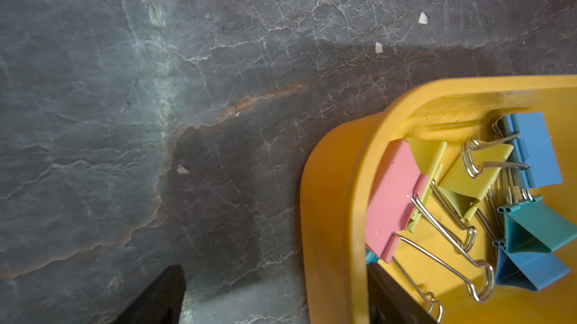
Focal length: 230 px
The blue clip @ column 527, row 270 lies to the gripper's right.
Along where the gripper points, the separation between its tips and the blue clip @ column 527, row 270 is 4.8 centimeters.
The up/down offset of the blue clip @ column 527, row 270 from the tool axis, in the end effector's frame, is 6.5 centimeters down.
